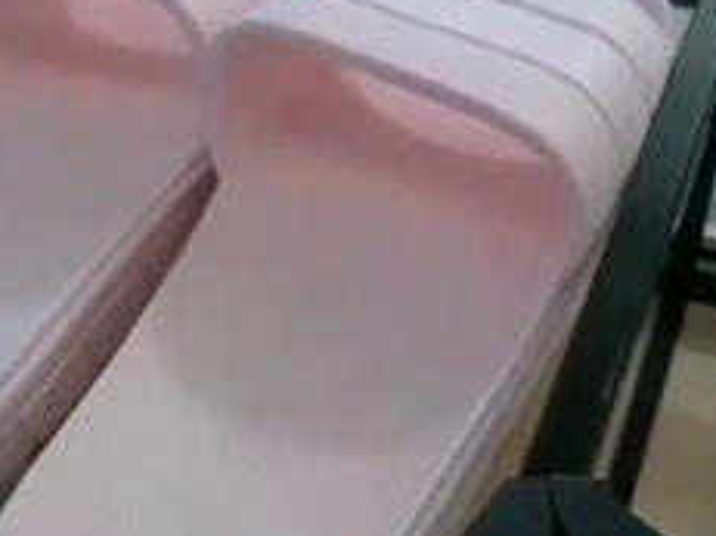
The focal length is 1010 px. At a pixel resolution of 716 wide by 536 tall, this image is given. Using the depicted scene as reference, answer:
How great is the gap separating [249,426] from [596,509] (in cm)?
12.1

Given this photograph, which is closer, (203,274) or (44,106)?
(203,274)

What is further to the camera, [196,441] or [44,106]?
[44,106]

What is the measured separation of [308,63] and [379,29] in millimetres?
26

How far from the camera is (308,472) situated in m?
0.20

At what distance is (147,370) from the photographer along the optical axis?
0.21m

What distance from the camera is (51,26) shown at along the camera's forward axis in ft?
0.93

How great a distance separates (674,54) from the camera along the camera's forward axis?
0.23 metres

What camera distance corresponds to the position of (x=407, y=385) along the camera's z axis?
0.664ft

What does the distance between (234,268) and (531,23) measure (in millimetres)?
83

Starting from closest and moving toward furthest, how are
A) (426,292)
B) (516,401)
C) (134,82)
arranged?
(516,401)
(426,292)
(134,82)

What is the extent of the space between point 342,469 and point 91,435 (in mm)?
51

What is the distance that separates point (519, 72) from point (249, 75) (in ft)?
0.20

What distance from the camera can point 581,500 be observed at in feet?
0.31

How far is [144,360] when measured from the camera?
0.21 m

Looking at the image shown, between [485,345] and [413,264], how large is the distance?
0.03 m

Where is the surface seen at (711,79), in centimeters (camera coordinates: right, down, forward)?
(8.0, -4.3, 22.5)

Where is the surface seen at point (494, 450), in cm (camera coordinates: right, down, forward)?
(2.6, 3.5, 18.9)

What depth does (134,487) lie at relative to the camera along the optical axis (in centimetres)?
19.8

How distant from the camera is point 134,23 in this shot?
27.7cm

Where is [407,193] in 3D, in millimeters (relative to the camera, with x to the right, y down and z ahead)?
(12, -17, 234)

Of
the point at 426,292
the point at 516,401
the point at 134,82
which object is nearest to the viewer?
the point at 516,401
